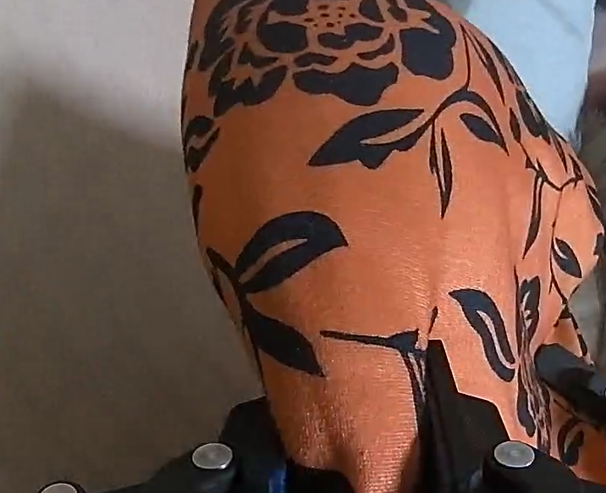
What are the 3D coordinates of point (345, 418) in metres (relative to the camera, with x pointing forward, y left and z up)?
(0.093, -0.007, -0.032)

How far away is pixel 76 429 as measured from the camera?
0.25 meters

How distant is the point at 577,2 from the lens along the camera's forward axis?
563 mm

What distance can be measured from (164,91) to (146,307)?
16.9 centimetres

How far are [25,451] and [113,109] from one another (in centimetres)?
22.9

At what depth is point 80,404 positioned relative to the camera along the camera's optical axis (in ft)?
0.84

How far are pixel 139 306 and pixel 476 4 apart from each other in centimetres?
46.8

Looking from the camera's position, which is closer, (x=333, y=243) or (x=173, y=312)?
(x=333, y=243)

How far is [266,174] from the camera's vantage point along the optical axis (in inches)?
4.42

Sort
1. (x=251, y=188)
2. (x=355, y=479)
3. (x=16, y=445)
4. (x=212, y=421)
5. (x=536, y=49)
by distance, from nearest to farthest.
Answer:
(x=355, y=479)
(x=251, y=188)
(x=16, y=445)
(x=212, y=421)
(x=536, y=49)

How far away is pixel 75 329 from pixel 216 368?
0.09 metres

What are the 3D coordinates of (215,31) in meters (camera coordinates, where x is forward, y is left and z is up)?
(0.145, 0.027, 0.062)

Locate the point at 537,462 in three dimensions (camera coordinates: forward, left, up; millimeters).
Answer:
(75, -37, -36)

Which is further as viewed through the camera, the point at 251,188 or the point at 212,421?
the point at 212,421

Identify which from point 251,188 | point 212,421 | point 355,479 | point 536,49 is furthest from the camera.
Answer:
point 536,49

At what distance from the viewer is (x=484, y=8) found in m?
0.52

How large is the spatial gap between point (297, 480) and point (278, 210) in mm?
54

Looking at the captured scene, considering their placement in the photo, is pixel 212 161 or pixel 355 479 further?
pixel 212 161

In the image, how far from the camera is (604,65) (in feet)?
2.29

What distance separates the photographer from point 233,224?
0.11 m

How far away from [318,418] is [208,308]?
0.25 m

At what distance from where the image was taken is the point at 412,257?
0.11m

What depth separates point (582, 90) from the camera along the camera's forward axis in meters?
0.62
